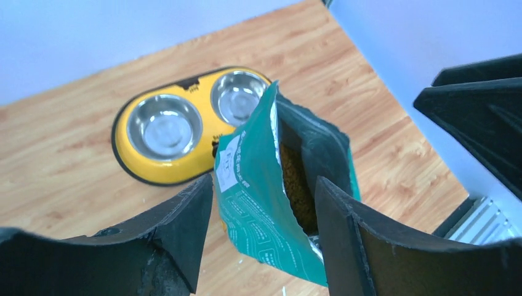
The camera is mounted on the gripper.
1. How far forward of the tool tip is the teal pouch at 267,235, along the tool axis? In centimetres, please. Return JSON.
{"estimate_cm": 3.6}
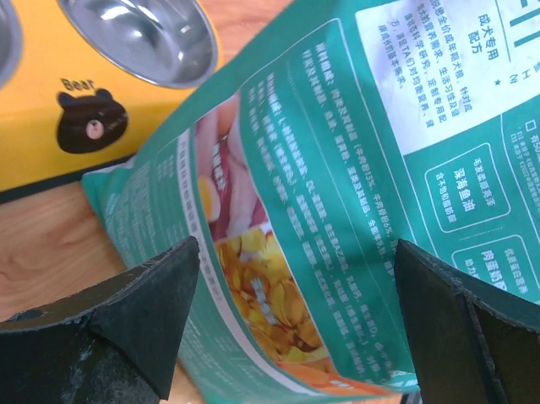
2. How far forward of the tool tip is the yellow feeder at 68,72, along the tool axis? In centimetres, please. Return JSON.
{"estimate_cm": 13.7}
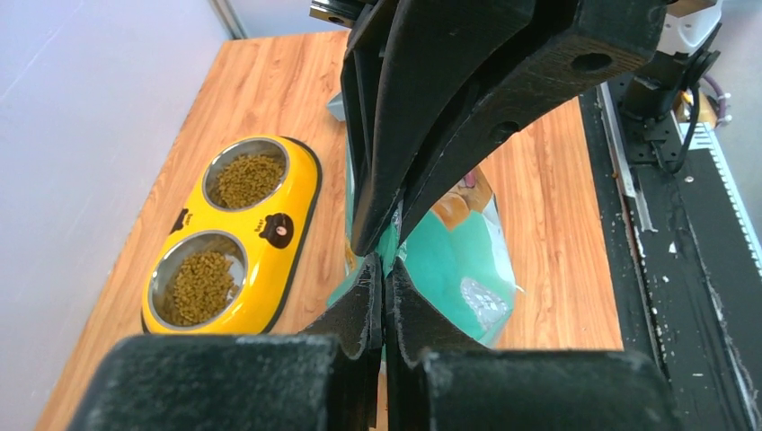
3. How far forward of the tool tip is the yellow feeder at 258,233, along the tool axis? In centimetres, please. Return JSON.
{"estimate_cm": 23.4}
